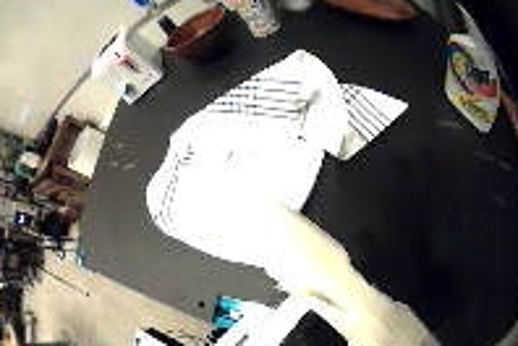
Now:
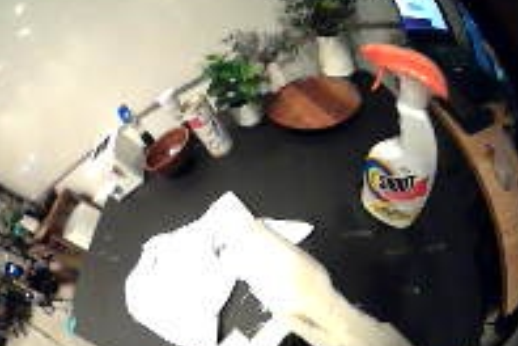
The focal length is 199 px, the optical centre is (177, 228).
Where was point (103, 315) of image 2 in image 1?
[118, 240]
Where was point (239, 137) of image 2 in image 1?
[285, 22]
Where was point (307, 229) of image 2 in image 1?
[400, 106]
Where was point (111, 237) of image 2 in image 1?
[124, 144]
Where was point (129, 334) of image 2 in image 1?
[156, 253]
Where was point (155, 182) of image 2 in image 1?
[178, 74]
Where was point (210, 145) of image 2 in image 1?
[253, 21]
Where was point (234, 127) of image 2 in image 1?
[280, 9]
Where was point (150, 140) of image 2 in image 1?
[172, 27]
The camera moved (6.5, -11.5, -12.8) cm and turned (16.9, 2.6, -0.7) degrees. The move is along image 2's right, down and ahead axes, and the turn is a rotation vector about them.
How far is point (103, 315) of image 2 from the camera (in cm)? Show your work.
In image 1: (118, 240)
Lens distortion: too large to triangulate
Depth by eye ≈ 56.8 cm
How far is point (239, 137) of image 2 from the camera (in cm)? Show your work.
In image 1: (285, 22)
Lens distortion: too large to triangulate
Depth by eye ≈ 55.7 cm
